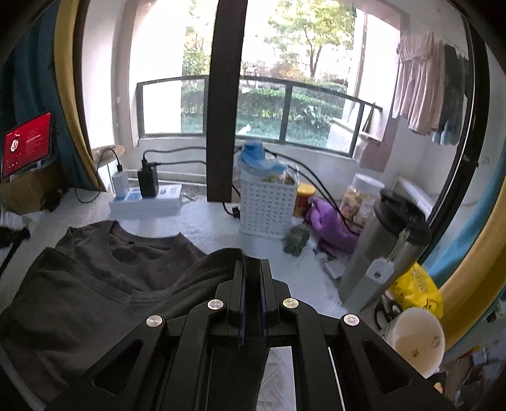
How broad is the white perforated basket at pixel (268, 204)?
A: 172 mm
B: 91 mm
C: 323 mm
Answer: B
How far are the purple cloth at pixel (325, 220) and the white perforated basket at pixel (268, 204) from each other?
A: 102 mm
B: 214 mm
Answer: A
